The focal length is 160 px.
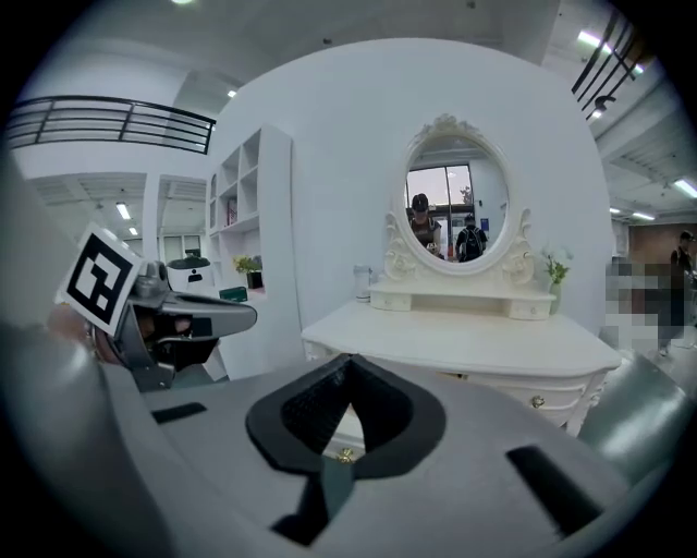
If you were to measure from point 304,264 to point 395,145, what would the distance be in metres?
0.884

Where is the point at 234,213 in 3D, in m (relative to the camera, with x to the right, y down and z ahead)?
(-1.011, -0.536, 1.215)

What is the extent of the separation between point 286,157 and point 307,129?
9.93 inches

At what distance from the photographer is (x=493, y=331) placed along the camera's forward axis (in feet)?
1.309

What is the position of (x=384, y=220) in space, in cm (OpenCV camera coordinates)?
(17.4, -26.5, 78.0)

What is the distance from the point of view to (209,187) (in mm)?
1250

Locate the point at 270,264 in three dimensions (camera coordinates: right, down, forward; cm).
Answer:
(-48.9, -6.1, 95.0)

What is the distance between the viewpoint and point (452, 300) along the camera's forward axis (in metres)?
0.596

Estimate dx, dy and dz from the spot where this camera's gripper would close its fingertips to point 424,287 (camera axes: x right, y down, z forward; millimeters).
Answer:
(315, 1, 538)

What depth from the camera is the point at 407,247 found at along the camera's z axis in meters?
0.700

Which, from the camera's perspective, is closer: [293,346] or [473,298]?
[473,298]

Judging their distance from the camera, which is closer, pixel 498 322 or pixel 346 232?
pixel 498 322

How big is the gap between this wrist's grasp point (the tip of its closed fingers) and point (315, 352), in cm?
47.6

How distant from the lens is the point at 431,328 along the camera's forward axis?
48.6cm

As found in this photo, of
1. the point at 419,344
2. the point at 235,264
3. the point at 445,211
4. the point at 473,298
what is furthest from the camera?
the point at 235,264

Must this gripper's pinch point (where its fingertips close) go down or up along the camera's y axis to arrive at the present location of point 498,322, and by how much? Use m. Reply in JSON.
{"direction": "down", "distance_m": 0.117}

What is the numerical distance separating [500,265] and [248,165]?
1.648 metres

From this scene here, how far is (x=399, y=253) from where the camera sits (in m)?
0.728

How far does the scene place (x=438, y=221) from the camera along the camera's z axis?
663mm

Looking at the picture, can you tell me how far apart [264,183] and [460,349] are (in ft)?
3.992

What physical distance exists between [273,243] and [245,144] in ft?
2.770

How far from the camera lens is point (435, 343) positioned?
1.304ft

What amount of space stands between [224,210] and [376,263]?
1410 mm

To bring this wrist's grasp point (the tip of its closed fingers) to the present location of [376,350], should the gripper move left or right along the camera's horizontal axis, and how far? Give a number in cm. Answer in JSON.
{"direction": "right", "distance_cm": 7.4}

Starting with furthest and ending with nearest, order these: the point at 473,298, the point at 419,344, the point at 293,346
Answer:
1. the point at 293,346
2. the point at 473,298
3. the point at 419,344

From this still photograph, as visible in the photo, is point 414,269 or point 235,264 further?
point 235,264

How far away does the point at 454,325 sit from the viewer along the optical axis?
0.486m
